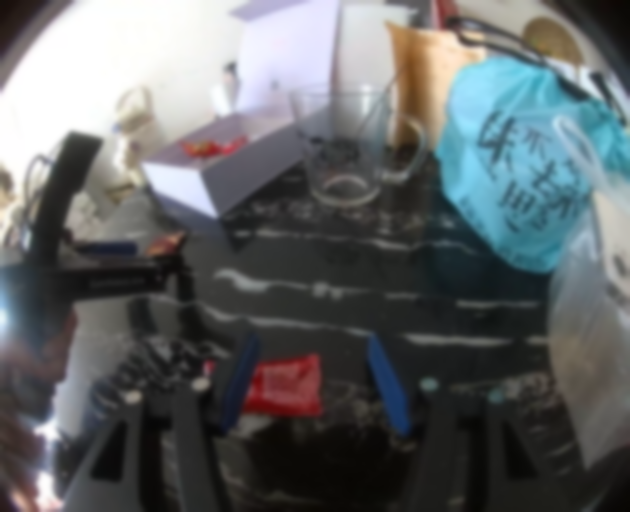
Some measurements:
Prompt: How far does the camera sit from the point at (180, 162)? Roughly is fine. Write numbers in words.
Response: three hundred fifty-four millimetres

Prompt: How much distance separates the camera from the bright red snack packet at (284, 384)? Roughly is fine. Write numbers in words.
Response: one hundred twenty-two millimetres

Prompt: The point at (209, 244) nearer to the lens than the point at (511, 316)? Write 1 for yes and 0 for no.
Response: 0

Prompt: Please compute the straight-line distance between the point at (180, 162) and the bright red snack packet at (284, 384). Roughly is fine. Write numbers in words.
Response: four hundred thirteen millimetres

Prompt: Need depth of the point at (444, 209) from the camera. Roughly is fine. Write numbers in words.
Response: two hundred ten millimetres

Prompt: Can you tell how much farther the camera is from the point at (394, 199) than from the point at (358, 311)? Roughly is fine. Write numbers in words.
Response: seventy-three millimetres

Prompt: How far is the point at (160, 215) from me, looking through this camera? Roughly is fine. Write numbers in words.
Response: two hundred seventy-three millimetres

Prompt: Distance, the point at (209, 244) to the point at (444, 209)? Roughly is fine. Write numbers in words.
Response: two hundred thirty-three millimetres

